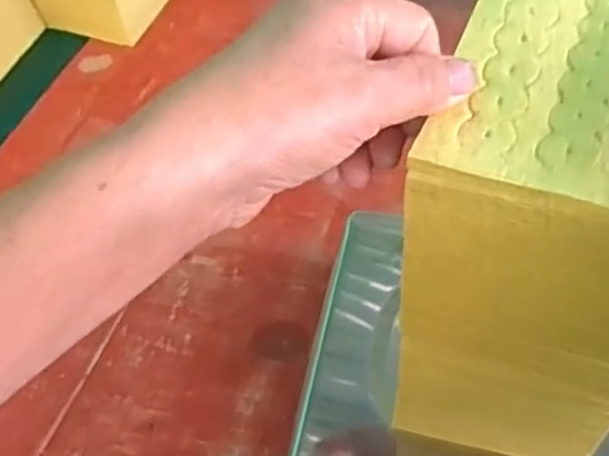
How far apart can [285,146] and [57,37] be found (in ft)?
2.428

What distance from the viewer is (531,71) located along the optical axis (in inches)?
10.56

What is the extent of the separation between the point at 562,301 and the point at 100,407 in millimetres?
405

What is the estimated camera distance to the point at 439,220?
0.868ft

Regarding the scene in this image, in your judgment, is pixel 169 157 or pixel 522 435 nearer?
pixel 169 157

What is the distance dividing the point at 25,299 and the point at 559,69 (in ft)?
0.712

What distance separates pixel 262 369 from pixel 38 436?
0.593ft

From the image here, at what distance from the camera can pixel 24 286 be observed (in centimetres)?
22.8

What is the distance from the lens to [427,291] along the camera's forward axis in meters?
0.302

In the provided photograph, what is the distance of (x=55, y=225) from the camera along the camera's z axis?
221 mm

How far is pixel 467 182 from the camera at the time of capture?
0.246 meters

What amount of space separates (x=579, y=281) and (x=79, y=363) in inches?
17.28

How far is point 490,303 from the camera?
11.53 inches

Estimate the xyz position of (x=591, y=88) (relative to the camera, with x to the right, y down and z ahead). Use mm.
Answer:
(113, -55, 259)

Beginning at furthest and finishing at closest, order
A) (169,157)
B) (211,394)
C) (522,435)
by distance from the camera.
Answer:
(211,394) > (522,435) > (169,157)

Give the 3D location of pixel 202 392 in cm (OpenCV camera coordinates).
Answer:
(-8.3, 13.8, 55.7)

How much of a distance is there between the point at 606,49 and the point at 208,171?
0.171 m

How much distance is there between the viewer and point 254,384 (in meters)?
0.554

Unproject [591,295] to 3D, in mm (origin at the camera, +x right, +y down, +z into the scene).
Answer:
(118, 28, 265)

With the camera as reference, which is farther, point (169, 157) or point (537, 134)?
point (537, 134)

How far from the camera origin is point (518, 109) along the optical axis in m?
0.259

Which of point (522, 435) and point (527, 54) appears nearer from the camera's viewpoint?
point (527, 54)

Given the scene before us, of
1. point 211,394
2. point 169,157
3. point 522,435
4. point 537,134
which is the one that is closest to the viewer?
point 169,157
